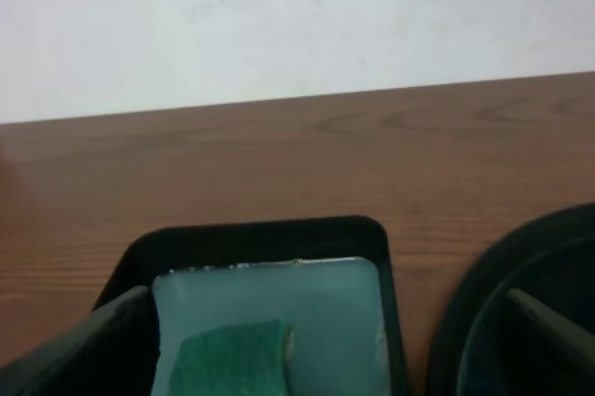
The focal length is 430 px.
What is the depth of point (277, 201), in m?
0.410
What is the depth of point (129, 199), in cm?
44.1
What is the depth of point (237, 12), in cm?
55.6
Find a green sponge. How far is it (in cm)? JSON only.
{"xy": [228, 362], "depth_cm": 23.7}
